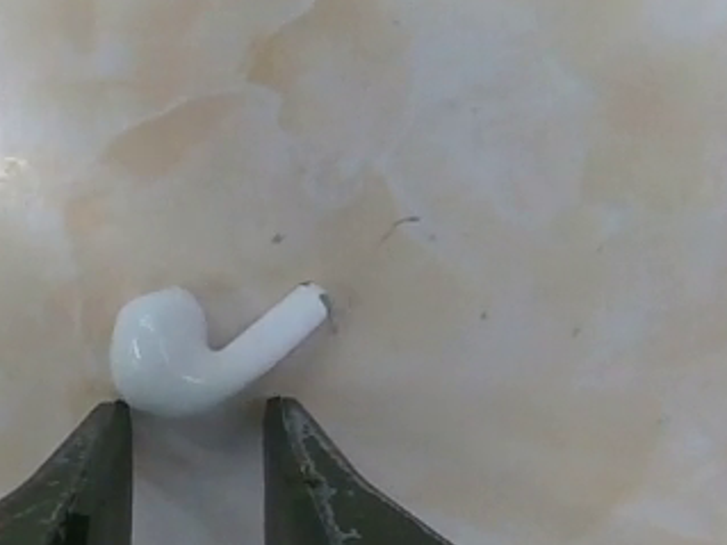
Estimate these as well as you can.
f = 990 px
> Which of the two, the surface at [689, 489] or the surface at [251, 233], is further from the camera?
the surface at [689, 489]
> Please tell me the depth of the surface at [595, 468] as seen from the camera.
roughly 166 millimeters
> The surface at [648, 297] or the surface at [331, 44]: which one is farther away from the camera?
the surface at [648, 297]
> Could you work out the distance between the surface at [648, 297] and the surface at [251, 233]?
roughly 61 millimeters
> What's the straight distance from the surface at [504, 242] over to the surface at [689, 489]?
roughly 56 millimeters
